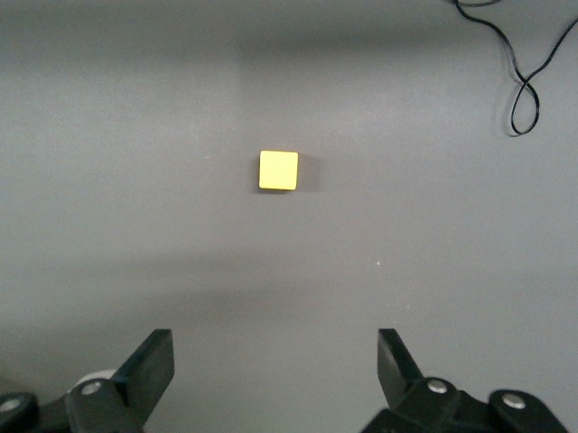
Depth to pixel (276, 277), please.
roughly 55.6 cm

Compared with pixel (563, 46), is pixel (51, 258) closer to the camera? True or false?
false

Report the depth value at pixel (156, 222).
roughly 54.7 cm

